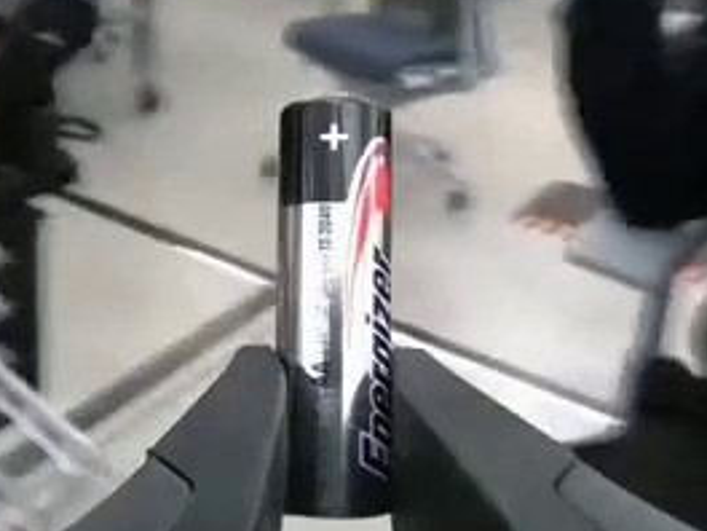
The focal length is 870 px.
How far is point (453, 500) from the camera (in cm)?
7.3
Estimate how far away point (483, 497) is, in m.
0.067
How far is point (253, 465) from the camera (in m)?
0.073
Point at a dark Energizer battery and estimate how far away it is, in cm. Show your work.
Position in the image: (341, 323)
Opposite edges: (333, 97), (333, 516)
Apparent size = 516 - 97 = 419 px
Real size ~ 4.9 cm
Depth = focal length * real size / apparent size = 870 * 4.9 / 419 = 10.2 cm
